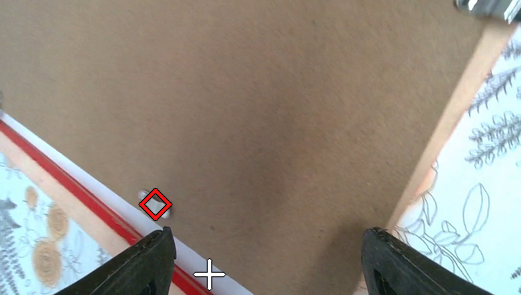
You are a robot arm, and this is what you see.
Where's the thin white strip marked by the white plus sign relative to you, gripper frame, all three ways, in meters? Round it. 0.03 meters to the left, then 0.05 meters down, then 0.03 meters forward.
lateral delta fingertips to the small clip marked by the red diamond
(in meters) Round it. 0.06 meters to the left.
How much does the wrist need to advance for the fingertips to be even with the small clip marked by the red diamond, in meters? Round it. About 0.05 meters.
